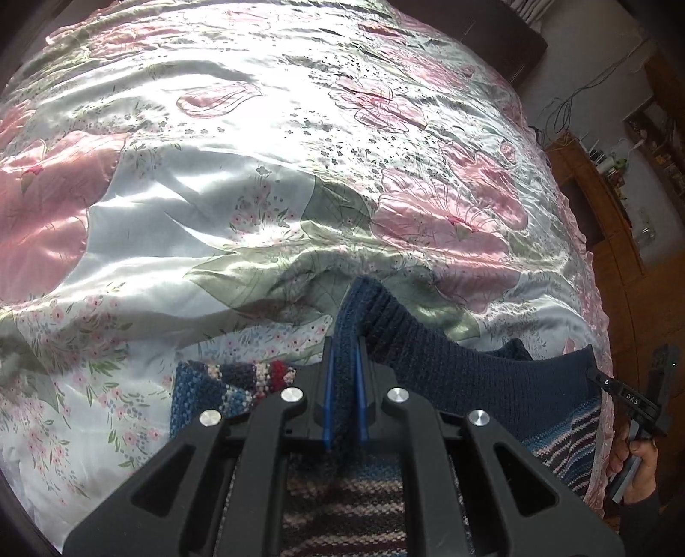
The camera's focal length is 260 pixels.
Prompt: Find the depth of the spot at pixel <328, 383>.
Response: Maybe 8.6 centimetres.

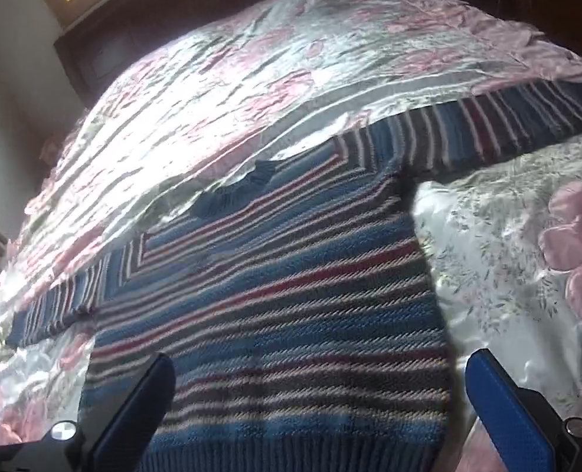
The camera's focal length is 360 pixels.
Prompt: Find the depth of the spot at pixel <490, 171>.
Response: Maybe 38.0 centimetres.

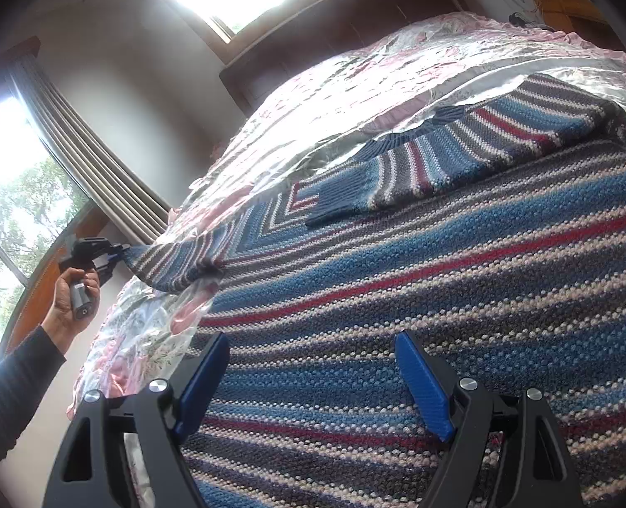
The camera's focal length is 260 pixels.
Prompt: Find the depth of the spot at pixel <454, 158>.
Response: Maybe 21.8 centimetres.

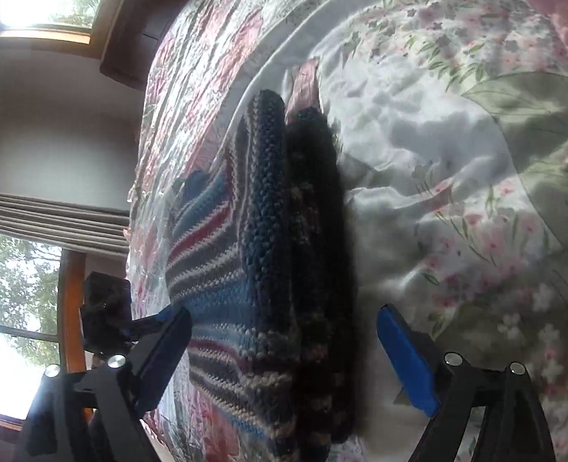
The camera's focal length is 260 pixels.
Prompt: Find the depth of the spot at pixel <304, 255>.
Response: Maybe 12.3 centimetres.

